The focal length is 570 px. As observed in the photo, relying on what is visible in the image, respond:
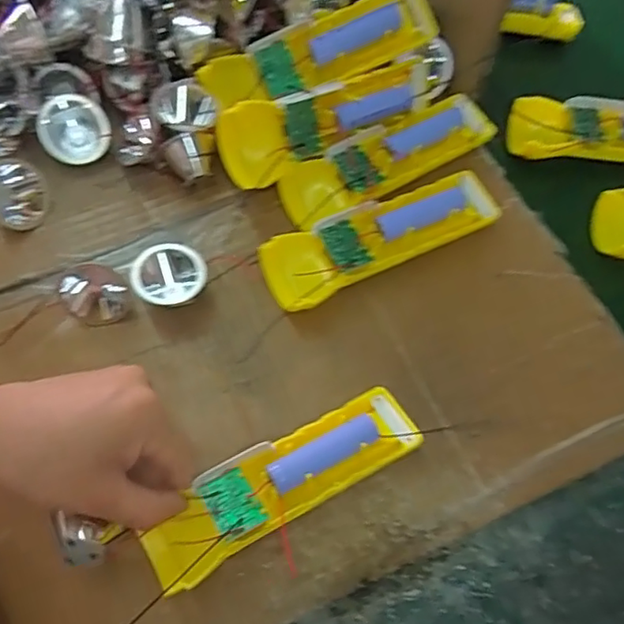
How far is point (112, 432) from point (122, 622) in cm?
11.3

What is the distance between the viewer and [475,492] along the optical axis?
1.041 feet

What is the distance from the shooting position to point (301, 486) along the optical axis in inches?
11.69

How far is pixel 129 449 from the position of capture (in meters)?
0.257

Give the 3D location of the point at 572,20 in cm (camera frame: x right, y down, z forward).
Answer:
(20.3, -22.2, 48.4)

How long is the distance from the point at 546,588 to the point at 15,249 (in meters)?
0.387

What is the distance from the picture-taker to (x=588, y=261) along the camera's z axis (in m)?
0.441

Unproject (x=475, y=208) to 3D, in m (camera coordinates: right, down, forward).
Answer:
(0.109, -0.065, 0.393)

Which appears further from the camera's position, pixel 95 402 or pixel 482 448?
pixel 482 448

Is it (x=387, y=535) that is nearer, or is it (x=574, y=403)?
(x=387, y=535)

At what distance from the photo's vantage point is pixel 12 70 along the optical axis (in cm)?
38.8

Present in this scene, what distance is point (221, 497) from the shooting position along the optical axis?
0.952 feet

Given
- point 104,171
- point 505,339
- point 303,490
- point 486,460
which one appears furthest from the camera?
point 104,171

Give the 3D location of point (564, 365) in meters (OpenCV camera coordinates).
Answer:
(0.156, 0.036, 0.354)

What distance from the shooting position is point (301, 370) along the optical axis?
356 mm

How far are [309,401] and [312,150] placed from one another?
169 millimetres

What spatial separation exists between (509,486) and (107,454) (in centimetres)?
22.0

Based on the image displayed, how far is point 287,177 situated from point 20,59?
7.25 inches

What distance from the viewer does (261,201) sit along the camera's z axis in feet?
1.374

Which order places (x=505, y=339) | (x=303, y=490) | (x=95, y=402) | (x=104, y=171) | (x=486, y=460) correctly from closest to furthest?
(x=95, y=402) < (x=303, y=490) < (x=486, y=460) < (x=505, y=339) < (x=104, y=171)

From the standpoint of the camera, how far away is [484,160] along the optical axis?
17.01 inches

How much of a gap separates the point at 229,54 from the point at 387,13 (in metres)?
0.105
